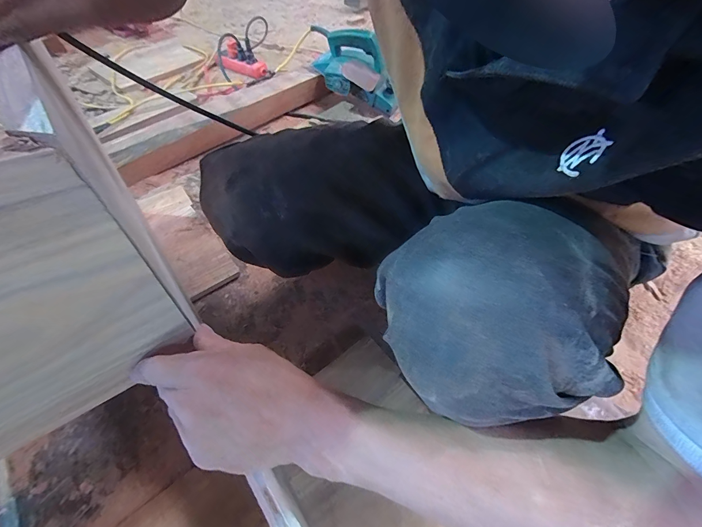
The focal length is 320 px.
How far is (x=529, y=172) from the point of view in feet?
0.631

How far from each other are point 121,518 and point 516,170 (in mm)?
564

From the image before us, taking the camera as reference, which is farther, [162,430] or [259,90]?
[259,90]

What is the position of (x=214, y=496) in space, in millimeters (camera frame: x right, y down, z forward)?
(-170, 291, 403)

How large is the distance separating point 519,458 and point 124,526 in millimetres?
457

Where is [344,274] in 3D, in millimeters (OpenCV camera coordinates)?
(-12, 21, 616)

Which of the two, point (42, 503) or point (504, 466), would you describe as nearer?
point (504, 466)

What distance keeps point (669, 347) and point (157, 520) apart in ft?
1.706

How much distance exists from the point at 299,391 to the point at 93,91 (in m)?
1.149

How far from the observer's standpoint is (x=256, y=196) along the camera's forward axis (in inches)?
11.87

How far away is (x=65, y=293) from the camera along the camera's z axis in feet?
0.605

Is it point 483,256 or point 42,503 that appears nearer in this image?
point 483,256

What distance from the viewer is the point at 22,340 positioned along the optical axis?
0.614 feet

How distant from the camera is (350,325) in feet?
1.840

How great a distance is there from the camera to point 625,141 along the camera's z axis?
15.0 centimetres

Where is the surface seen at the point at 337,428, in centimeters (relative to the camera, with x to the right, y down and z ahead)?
(-0.9, 11.3, 22.1)

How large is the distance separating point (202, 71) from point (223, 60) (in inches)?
3.67

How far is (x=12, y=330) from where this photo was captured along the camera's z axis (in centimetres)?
18.0

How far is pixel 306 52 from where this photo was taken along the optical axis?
3.589 feet

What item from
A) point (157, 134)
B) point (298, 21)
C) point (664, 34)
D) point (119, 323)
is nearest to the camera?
point (664, 34)

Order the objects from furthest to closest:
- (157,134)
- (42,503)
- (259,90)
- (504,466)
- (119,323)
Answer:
(259,90)
(157,134)
(42,503)
(119,323)
(504,466)

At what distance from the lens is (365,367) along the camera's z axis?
504 millimetres

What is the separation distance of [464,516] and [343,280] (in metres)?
0.445
